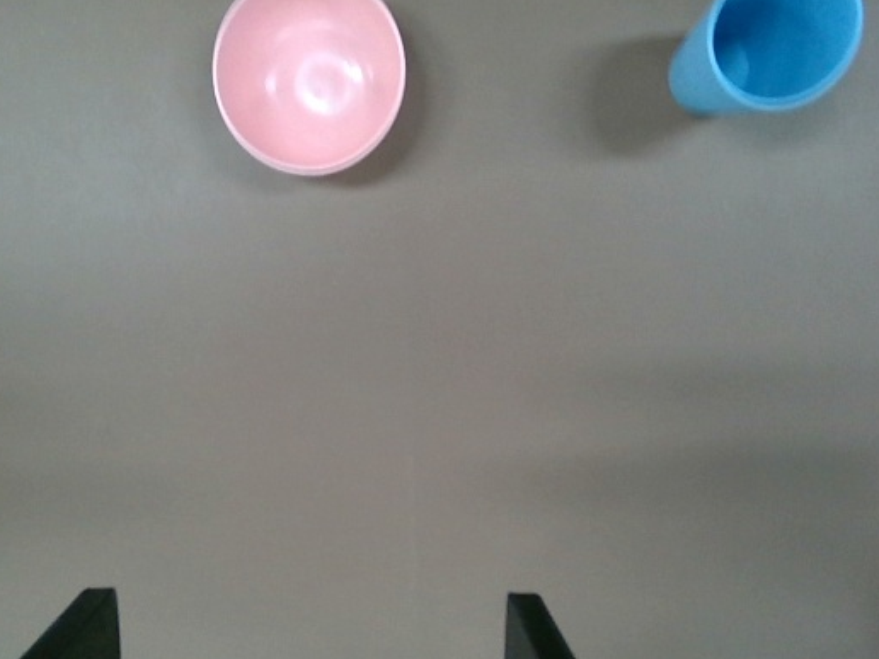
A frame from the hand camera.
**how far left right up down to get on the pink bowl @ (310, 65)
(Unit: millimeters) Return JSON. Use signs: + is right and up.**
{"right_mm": -24, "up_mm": 246}

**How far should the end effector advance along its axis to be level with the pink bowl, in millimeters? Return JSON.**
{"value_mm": 360}

